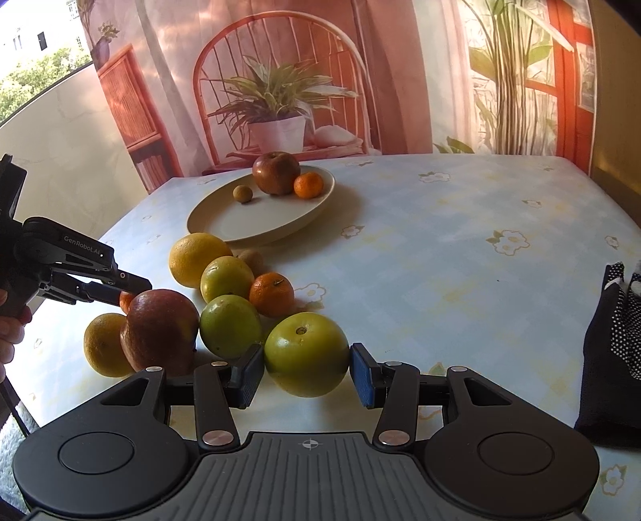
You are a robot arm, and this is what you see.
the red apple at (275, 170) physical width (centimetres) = 6.4
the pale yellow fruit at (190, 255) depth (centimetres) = 25.6
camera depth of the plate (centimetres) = 35.7
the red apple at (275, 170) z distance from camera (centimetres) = 36.9
